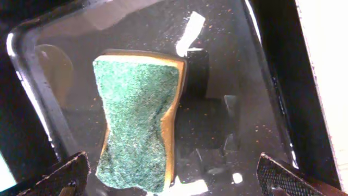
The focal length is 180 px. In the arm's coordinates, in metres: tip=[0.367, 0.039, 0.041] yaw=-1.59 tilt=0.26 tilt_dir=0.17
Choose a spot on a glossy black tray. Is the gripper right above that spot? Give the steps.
Glossy black tray: pixel (22, 82)
Where the gripper would land: (174, 138)
Error right in the picture ≈ -0.120 m
Error up in the picture ≈ 0.038 m
Picture right, in the arm's axes = (cos(yaw), sin(yaw)) = (cos(-1.59), sin(-1.59)) = (-0.019, -1.000)
Picture up, in the arm's axes = (-sin(yaw), cos(yaw)) = (1.000, -0.019)
Move = error right · picture right + error up · picture up = -0.120 · (-0.019, -1.000) + 0.038 · (1.000, -0.019) = (0.040, 0.119) m
Target = tip + move = (0.367, 0.039) + (0.040, 0.119) = (0.407, 0.158) m
Distance to move = √(0.040² + 0.119²) = 0.126 m
Lined up (within 0.02 m)? 0.126 ≥ 0.02, so no
